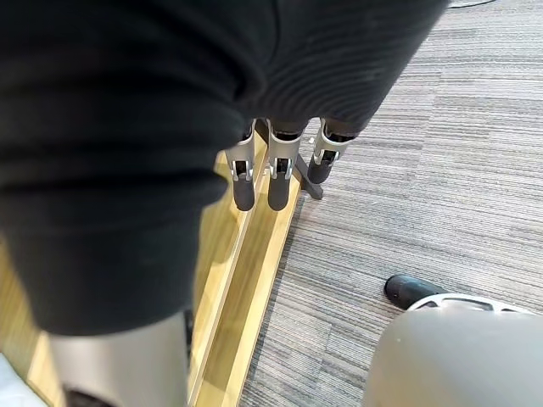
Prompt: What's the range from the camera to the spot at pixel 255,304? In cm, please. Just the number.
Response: 50.7

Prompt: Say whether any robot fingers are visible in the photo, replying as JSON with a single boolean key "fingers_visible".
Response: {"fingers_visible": true}

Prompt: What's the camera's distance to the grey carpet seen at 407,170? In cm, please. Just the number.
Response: 52.6

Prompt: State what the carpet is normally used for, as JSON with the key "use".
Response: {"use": "covering a floor"}

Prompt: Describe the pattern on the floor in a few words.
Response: thin, streaky grey lines

